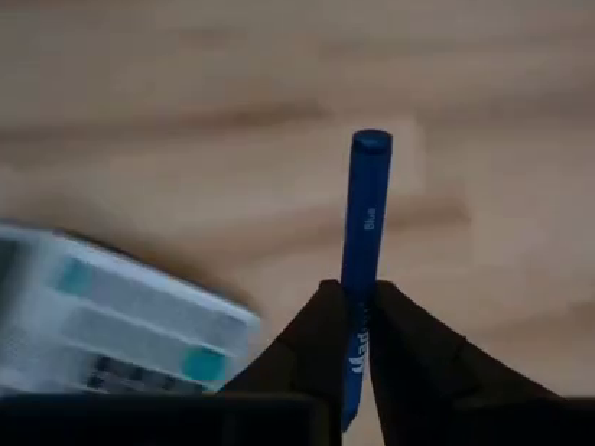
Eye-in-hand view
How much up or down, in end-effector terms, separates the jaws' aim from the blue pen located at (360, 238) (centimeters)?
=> 2.1 centimetres up.
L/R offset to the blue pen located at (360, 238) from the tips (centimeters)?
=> 0.2 centimetres left.
